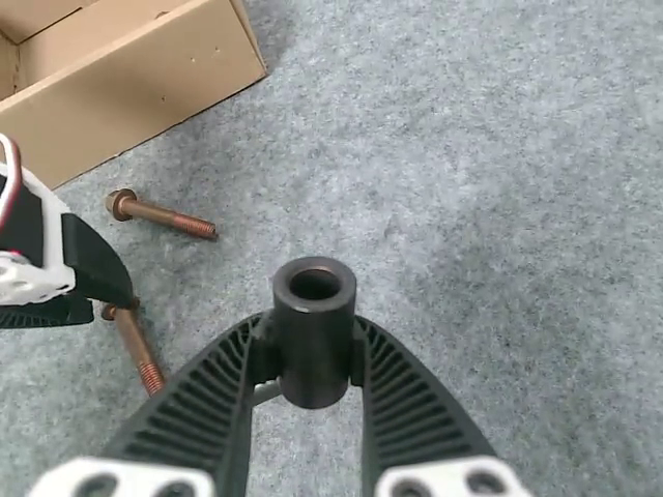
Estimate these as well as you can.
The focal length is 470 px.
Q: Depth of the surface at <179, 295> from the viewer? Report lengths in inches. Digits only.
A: 10.5
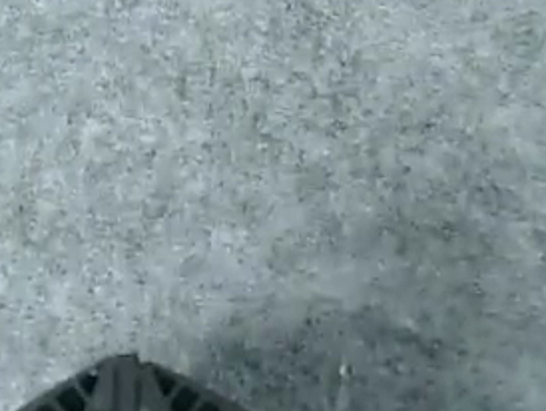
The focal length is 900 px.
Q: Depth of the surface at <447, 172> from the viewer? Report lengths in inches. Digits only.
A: 8.0
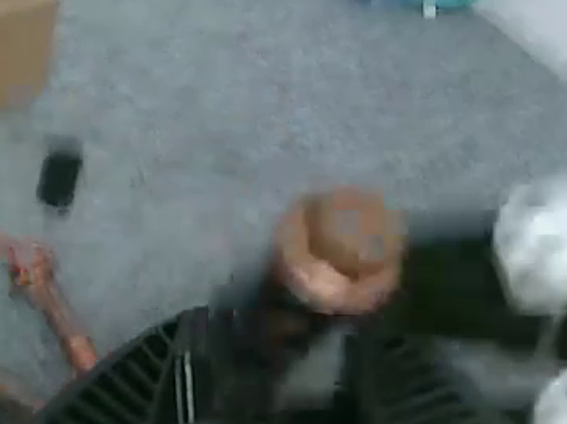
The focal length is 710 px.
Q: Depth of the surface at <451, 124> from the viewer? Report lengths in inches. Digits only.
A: 21.4
